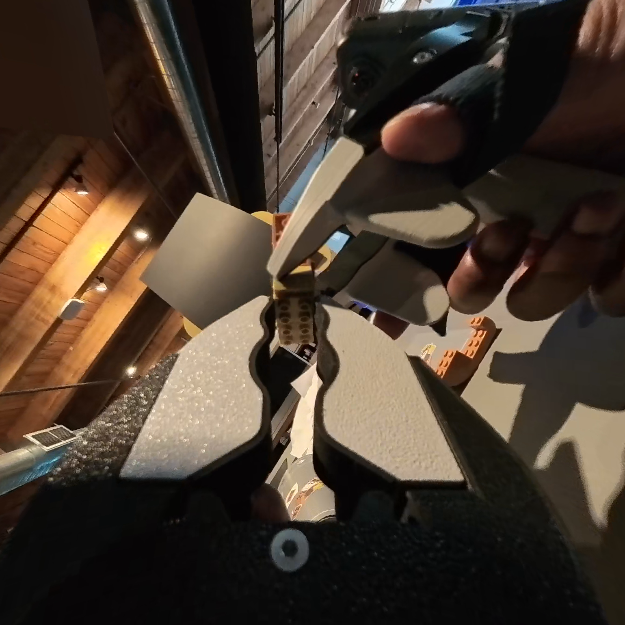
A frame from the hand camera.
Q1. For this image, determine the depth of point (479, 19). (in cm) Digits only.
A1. 13.2

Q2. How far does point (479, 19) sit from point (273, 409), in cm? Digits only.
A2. 317.2

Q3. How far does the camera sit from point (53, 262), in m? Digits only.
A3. 3.308

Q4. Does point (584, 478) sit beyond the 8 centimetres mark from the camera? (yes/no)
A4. yes

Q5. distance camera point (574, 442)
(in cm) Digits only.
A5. 14.3

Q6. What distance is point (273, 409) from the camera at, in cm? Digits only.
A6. 308.8

